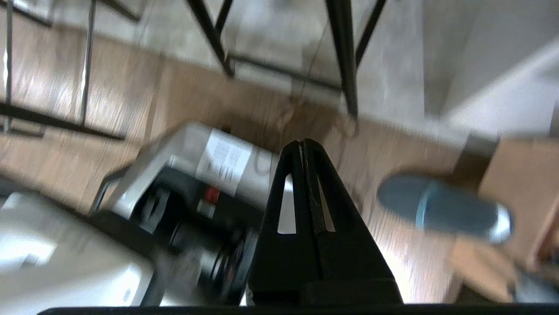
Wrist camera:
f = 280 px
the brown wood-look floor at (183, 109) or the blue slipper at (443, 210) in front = the blue slipper
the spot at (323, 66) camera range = 81.9 centimetres
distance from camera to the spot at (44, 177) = 102.4 centimetres
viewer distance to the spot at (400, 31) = 78.1 centimetres
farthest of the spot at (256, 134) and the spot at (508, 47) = the spot at (256, 134)
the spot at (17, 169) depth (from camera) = 105.6 centimetres
